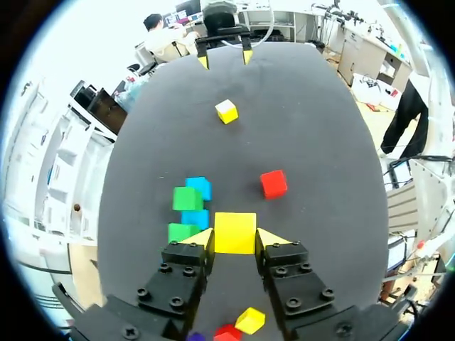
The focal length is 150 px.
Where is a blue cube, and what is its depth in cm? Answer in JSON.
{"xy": [201, 184], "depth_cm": 21.6}
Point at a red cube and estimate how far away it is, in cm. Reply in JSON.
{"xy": [274, 182], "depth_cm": 19.7}
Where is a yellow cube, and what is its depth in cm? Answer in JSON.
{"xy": [234, 229], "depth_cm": 10.8}
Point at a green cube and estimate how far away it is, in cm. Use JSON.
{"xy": [187, 197], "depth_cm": 18.2}
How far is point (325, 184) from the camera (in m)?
0.21
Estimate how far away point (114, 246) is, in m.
0.24
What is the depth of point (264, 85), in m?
0.31
